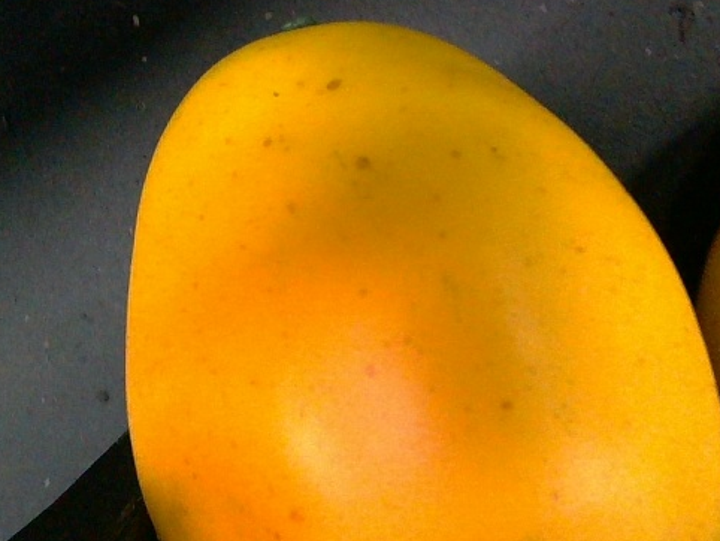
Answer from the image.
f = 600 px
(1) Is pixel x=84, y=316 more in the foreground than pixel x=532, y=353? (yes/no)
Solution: No.
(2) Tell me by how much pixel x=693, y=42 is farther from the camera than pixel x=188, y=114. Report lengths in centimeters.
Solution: About 2.7cm.
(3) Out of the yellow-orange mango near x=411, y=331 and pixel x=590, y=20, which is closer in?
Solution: The yellow-orange mango near x=411, y=331.
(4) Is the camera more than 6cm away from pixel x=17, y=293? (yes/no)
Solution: Yes.
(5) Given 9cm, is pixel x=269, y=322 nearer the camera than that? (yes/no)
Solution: Yes.
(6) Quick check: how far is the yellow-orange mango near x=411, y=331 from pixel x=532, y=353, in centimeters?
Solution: About 1.2cm.
